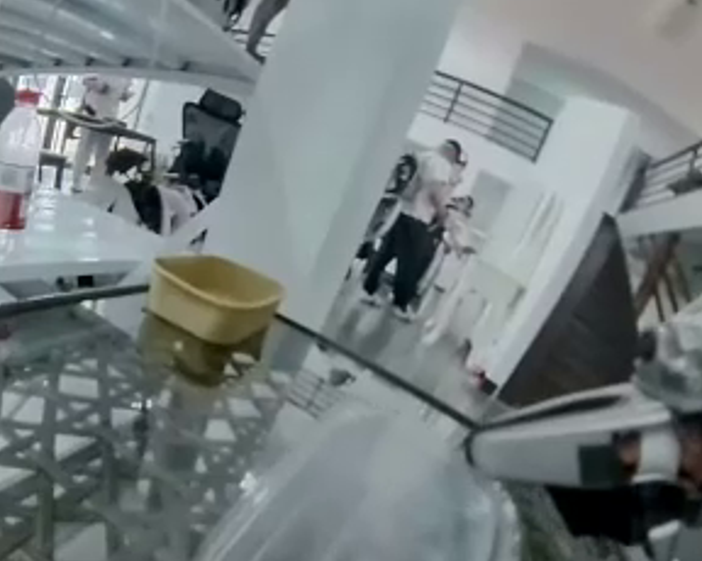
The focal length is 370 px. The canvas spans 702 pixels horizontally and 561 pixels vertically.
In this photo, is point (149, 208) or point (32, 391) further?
point (149, 208)

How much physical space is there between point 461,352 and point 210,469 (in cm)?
318.5

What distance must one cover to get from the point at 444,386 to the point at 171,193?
5.828 feet

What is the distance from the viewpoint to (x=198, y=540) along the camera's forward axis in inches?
4.91

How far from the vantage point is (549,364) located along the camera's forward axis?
2.44m

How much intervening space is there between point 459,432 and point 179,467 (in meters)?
0.33

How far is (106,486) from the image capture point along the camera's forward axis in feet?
0.40

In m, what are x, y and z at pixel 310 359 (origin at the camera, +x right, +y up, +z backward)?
(-0.043, -0.087, -0.411)

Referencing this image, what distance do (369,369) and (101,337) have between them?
0.31 metres

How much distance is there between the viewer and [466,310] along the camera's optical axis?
3.10 meters

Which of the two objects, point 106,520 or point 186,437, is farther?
point 186,437

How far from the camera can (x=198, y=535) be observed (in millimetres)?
127

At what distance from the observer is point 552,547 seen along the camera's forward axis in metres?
0.26

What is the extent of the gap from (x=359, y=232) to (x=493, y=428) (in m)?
0.57

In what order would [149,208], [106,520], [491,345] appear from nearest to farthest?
1. [106,520]
2. [149,208]
3. [491,345]

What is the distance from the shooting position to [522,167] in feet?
16.20

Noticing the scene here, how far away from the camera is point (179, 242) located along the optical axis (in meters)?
0.66

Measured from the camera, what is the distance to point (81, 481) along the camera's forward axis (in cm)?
11.7

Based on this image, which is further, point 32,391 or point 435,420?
point 435,420

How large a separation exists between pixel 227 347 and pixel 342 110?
0.43m

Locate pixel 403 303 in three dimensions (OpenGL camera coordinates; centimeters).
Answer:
(47.3, -20.1, -352.1)

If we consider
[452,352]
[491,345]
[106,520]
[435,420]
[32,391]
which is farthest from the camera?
[452,352]

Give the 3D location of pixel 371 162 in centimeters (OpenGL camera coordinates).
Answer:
(3.7, 19.1, -64.0)
